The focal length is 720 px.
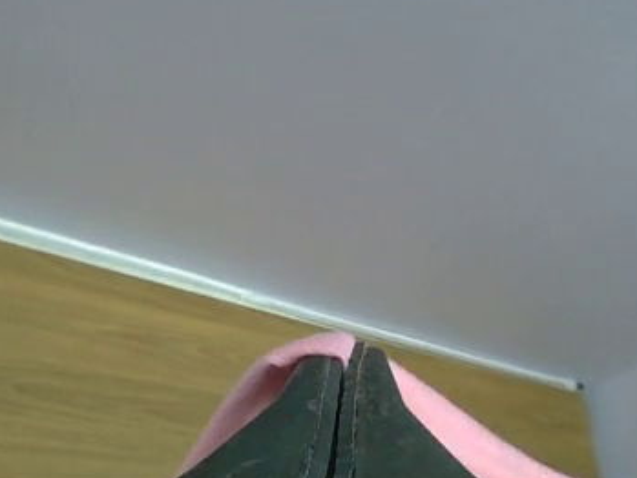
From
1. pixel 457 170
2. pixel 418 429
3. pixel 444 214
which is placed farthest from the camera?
pixel 444 214

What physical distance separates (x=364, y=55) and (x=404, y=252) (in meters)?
0.26

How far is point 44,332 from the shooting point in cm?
65.6

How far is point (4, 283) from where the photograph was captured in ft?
2.17

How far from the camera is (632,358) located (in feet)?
3.08

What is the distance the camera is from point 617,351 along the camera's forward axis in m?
0.92

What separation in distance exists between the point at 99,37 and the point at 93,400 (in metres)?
0.32

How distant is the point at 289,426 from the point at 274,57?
46.2 centimetres

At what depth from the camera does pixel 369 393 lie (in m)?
0.11

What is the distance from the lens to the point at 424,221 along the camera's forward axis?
2.268 feet

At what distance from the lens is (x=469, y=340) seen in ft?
2.95

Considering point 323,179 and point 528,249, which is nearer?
point 323,179

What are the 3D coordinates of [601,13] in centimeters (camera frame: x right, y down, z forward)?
(19.7, -15.6, 48.8)

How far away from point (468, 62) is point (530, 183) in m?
0.16

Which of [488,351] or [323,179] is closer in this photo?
[323,179]

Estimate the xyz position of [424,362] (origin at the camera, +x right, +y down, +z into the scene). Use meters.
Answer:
(0.132, 0.153, 0.874)

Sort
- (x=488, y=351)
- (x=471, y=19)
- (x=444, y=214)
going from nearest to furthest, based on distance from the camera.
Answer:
(x=471, y=19)
(x=444, y=214)
(x=488, y=351)

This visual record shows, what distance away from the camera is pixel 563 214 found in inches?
26.59

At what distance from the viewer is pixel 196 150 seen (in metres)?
0.61

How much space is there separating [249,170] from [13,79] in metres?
0.19

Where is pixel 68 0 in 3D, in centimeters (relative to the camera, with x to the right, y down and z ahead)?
(-16.5, -15.8, 49.7)

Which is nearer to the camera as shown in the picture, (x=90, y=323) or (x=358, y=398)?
(x=358, y=398)

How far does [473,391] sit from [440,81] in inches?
18.88
